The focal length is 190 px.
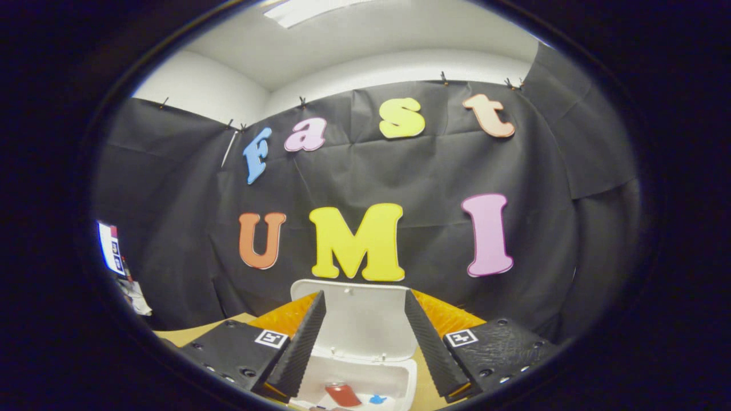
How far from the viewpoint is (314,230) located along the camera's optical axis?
0.674 meters

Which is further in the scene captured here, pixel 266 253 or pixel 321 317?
pixel 266 253

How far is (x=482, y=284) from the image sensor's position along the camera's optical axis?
46.9cm

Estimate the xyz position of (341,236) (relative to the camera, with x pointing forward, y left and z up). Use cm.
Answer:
(64.4, 9.4, -9.9)

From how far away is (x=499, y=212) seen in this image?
48.0cm

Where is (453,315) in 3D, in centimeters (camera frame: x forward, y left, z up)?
(8.1, -5.0, -6.8)

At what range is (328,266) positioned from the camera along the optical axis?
640 millimetres

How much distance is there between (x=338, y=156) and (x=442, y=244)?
536mm

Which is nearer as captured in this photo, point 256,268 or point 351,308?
point 351,308

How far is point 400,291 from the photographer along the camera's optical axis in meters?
0.193

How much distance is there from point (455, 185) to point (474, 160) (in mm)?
132

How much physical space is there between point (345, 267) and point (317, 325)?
550mm

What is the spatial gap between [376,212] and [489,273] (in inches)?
17.87

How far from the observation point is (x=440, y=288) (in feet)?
1.692

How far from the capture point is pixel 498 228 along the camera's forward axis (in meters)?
0.474

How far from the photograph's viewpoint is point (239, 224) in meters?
0.788

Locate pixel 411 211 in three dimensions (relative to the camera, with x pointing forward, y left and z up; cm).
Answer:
(59.2, -14.4, 0.1)

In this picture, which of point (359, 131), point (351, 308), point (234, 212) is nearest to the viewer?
point (351, 308)

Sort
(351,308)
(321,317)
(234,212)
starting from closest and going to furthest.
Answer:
(321,317), (351,308), (234,212)

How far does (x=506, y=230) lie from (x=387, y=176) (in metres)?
0.465

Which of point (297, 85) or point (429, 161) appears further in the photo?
point (297, 85)

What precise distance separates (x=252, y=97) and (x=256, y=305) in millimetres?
2058

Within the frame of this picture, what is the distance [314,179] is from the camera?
706 millimetres
